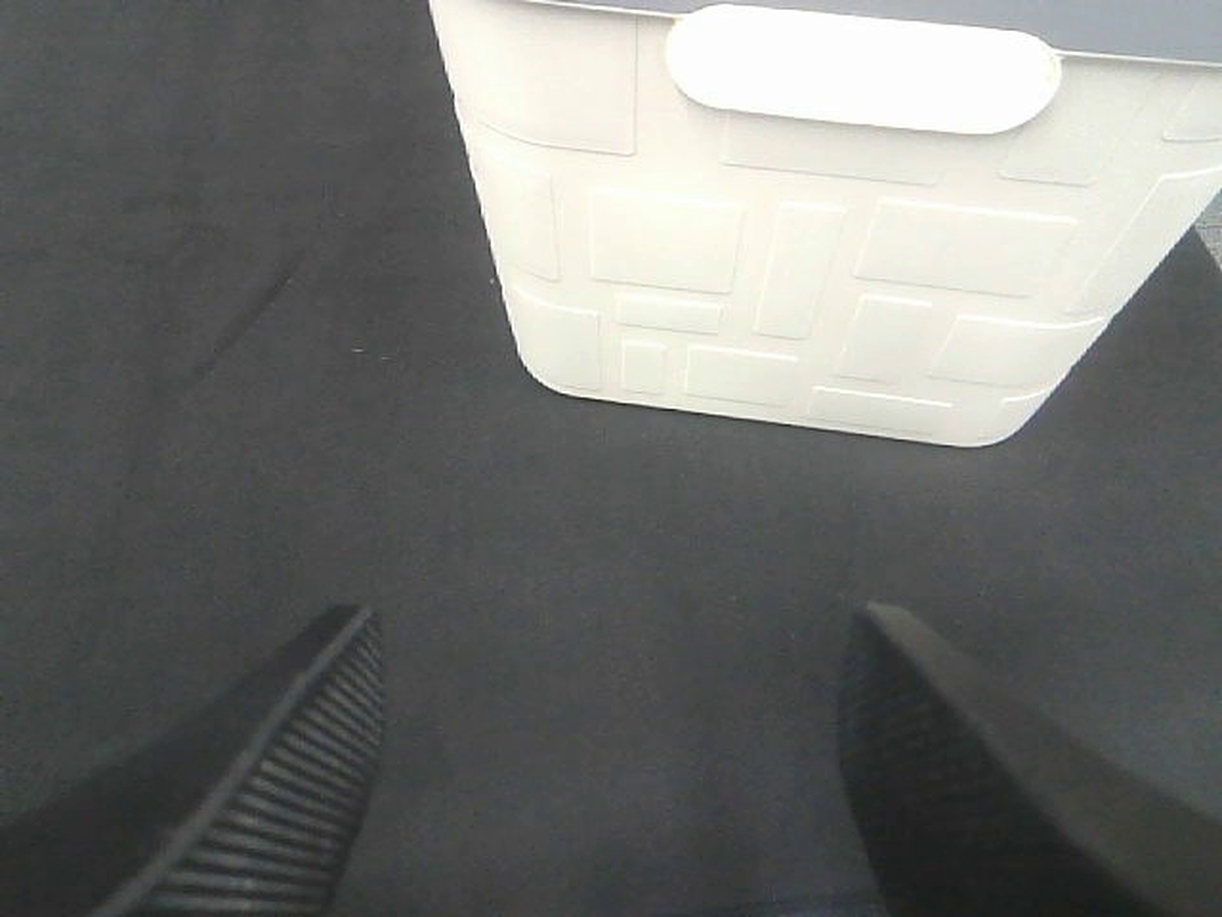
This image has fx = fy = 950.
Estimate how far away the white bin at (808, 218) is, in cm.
27.7
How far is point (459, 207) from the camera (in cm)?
45.6
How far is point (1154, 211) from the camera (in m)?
0.260
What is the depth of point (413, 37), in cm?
52.8
